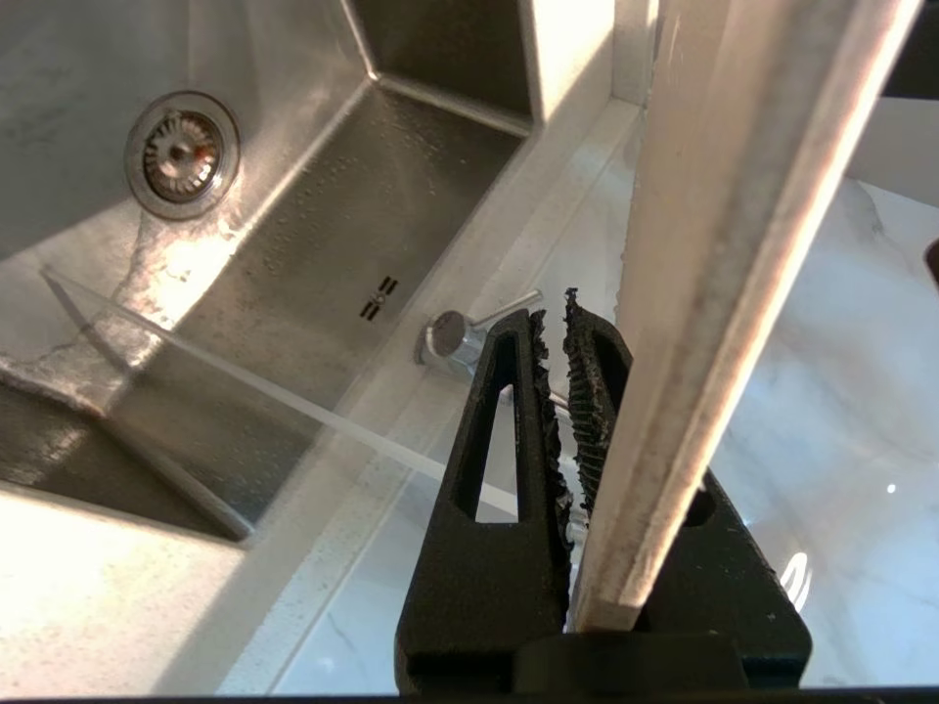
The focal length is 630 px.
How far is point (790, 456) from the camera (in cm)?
60.6
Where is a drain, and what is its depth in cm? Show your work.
Pixel: (184, 135)
Edge pixels: (181, 92), (181, 218)
Apparent size = 218 - 92 = 126 px
Physical size ≈ 11.2 cm
Depth = focal length × physical size / apparent size = 630 × 11.2 / 126 = 56.0 cm
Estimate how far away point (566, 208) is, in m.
0.746
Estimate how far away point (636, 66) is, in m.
0.752
